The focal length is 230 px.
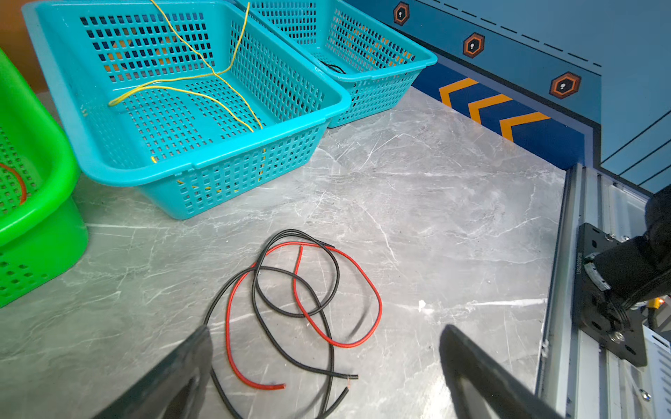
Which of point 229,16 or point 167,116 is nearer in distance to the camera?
point 167,116

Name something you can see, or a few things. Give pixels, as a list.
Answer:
- red cable (379,304)

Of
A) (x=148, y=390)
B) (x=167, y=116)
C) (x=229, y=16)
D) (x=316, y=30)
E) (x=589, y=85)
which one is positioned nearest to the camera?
(x=148, y=390)

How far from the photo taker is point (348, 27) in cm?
56.1

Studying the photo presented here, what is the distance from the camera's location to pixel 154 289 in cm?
22.0

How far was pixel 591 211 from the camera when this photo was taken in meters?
0.416

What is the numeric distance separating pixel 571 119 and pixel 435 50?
322 millimetres

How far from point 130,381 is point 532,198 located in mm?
571

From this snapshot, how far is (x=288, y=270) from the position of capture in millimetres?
254

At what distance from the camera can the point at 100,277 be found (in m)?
0.218

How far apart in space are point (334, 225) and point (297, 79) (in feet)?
0.664

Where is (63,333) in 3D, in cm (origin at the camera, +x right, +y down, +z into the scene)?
(-21.4, 9.7, 18.9)

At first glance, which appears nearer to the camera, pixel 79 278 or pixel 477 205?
pixel 79 278

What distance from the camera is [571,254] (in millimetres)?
346

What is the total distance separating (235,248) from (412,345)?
205mm

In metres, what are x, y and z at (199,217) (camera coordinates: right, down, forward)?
(-0.149, 0.013, 0.271)

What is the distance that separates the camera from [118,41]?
356mm

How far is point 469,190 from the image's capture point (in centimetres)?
38.8
